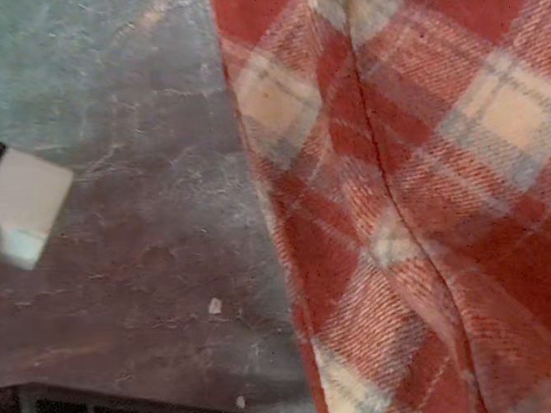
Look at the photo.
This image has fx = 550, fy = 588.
Input: how far is point (184, 282) from point (431, 8) in real life
Roughly is fine. Spell it out.
Output: One hundred sixty-seven millimetres
Input: Find the distance between point (75, 64) and the camera. Roughly is fine. Spell it out.
Output: Three hundred sixty-seven millimetres
Input: what depth is point (447, 212) at
Roughly is fine. Spell it out.
Output: Two hundred seven millimetres
